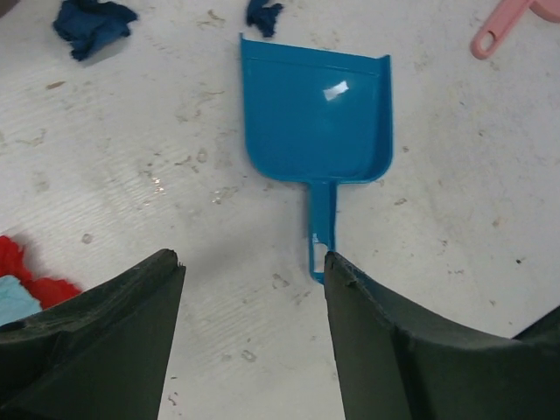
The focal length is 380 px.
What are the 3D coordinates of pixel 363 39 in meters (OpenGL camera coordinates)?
(0.070, 0.142, -0.320)

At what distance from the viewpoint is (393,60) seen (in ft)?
1.071

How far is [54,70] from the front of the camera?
25.8cm

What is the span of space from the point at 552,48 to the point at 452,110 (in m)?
0.130

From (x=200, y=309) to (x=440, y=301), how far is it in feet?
0.662

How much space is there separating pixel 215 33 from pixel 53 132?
0.139m

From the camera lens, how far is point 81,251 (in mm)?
257

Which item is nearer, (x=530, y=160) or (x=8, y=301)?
(x=8, y=301)

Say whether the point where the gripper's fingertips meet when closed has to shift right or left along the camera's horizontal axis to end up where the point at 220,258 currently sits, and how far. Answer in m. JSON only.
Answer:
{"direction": "left", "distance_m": 0.032}

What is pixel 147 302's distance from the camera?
105mm

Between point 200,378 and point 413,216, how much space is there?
21.3 centimetres

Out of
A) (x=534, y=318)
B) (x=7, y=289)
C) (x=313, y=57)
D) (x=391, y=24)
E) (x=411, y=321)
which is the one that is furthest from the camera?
(x=534, y=318)

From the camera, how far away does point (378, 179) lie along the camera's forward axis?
317 millimetres

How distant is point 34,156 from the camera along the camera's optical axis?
0.827 ft

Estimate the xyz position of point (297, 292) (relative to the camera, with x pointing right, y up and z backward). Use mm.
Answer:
(14, -64, -295)

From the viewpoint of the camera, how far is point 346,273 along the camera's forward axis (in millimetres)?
114

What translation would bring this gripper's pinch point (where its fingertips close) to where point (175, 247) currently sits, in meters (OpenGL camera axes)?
(-0.065, -0.008, -0.125)

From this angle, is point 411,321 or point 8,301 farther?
point 8,301

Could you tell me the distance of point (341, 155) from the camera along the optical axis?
308 mm

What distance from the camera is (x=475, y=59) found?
0.348 meters

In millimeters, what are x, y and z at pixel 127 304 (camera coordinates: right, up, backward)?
(-37, -23, -91)

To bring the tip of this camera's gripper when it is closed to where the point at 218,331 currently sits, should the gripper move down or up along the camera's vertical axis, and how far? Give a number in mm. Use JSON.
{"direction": "down", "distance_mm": 71}

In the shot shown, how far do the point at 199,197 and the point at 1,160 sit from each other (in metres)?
0.136

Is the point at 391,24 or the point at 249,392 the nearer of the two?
the point at 249,392

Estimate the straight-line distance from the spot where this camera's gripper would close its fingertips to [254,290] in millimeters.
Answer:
145

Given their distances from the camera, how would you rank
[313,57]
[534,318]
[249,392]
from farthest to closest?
1. [534,318]
2. [313,57]
3. [249,392]

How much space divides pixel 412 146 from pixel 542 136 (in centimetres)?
13.8
